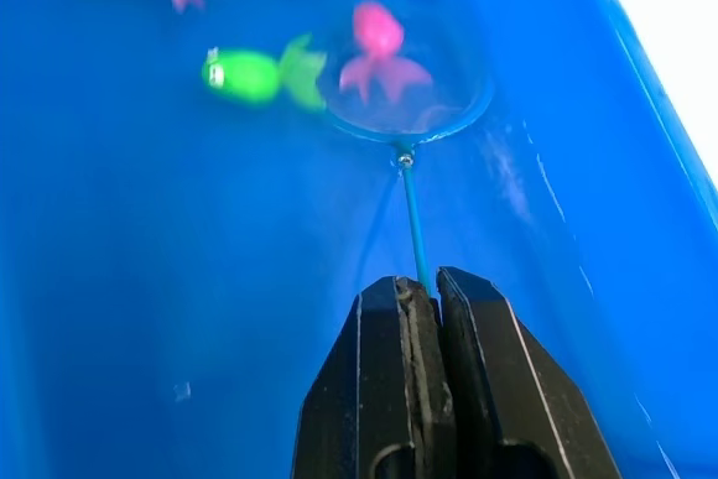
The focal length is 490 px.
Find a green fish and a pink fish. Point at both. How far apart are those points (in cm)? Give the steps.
Green fish: at (249, 76), depth ≈ 16.0 cm
Pink fish: at (380, 48), depth ≈ 17.1 cm
Gap in the image plane ≈ 4.5 cm
Depth gap = 17.1 - 16.0 = 1.1 cm
Straight-line distance = sqrt(gap in the image plane^2 + depth gap^2) = sqrt(4.5^2 + 1.1^2) = 4.6 cm
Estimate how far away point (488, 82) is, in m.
0.174
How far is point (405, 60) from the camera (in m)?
0.173
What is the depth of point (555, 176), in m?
0.170
